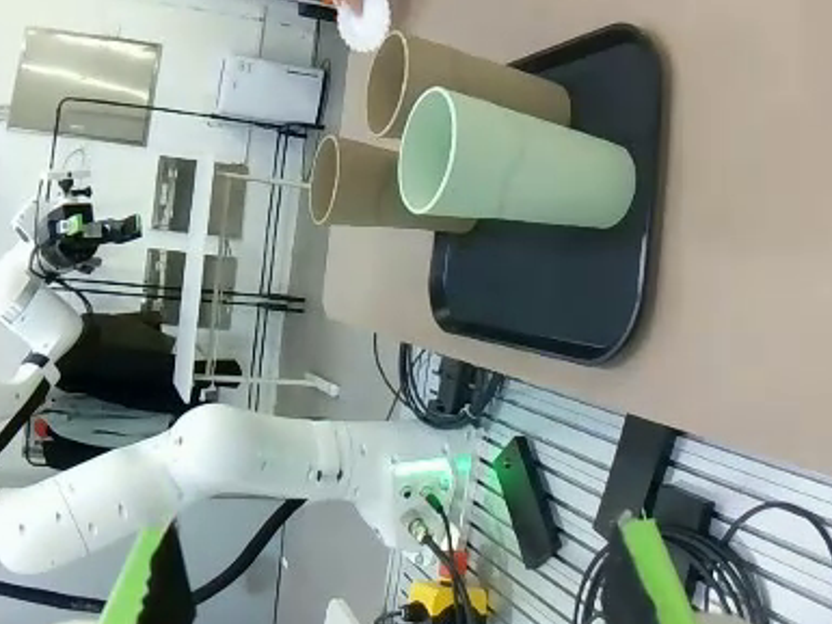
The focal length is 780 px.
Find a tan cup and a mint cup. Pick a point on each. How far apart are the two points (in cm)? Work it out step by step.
Tan cup: pixel (409, 65), depth ≈ 55.4 cm
Mint cup: pixel (476, 158), depth ≈ 47.9 cm
Offset across the image ≈ 9.4 cm
Depth offset = 55.4 - 47.9 = 7.5 cm
Distance = sqrt(offset across the image^2 + depth offset^2) = sqrt(9.4^2 + 7.5^2) = 12.0 cm
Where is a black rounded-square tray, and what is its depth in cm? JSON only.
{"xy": [519, 286], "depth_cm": 68.4}
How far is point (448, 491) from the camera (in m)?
1.025
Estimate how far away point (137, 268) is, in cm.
432.6
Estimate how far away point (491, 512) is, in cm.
96.8
